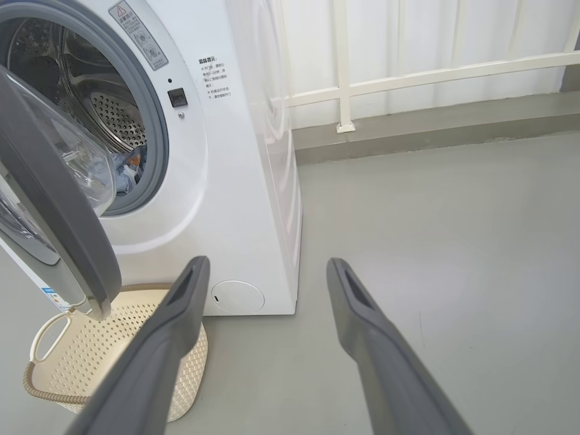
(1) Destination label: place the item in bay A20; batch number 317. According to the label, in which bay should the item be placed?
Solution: The item should be placed in bay A20.
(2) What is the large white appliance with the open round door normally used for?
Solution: It is normally used for washing laundry.
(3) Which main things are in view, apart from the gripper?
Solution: Washing machine, laundry basket, railing, grey floor
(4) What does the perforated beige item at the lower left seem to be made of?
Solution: Plastic
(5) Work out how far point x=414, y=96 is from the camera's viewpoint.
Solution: 116.4 centimeters
